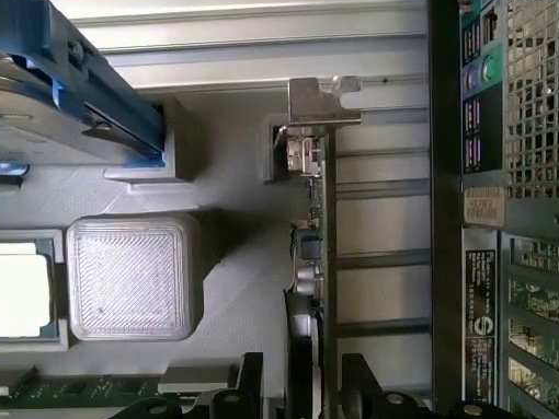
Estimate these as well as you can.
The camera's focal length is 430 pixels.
For point (394, 279) and point (19, 18), which is farther from the camera? Return JSON. -> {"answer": "point (394, 279)"}
Tell me how far into the scene point (207, 300) sits, measured from the camera. Use millimetres. Return JSON. -> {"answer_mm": 230}
Guess how far point (401, 220) is from the lens. Use millimetres. Return JSON. -> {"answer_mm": 241}
